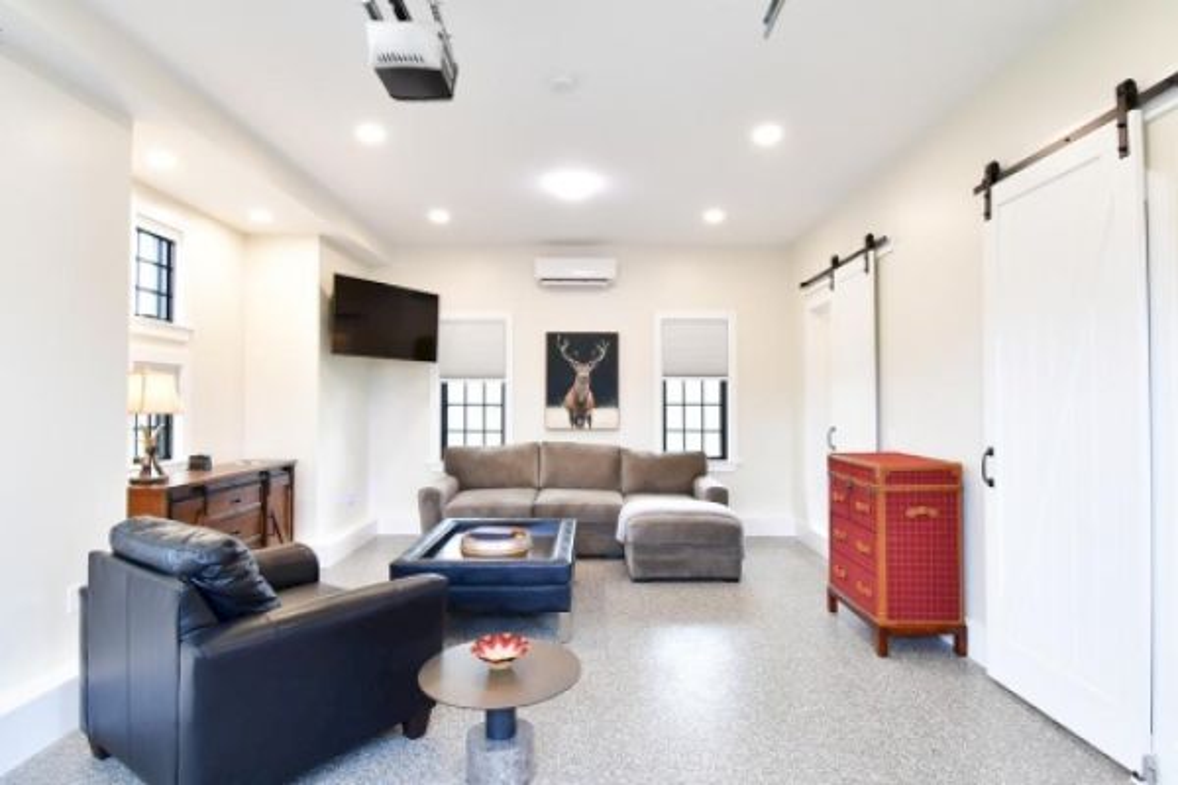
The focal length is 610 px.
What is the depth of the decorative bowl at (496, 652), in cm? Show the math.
Endpoints: (470, 649), (528, 649)
True size ≈ 19.4 cm
Size in pixels = 528 - 470 = 58 px
Depth = focal length · true size / size in pixels = 610 · 19.4 / 58 = 204.0 cm
